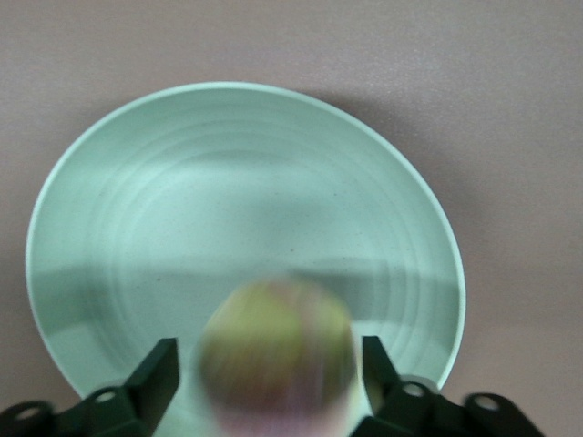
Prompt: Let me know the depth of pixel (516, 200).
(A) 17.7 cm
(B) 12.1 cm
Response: (A) 17.7 cm

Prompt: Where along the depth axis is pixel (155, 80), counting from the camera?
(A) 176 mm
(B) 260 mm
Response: (A) 176 mm

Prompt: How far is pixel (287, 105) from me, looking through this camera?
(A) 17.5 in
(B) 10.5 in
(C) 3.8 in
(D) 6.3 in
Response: (D) 6.3 in

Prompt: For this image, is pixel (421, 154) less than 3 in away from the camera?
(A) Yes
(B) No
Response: (B) No

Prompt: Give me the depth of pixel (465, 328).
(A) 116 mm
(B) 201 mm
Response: (B) 201 mm

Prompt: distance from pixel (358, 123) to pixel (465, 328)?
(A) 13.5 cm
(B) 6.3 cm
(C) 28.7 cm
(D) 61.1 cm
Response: (A) 13.5 cm

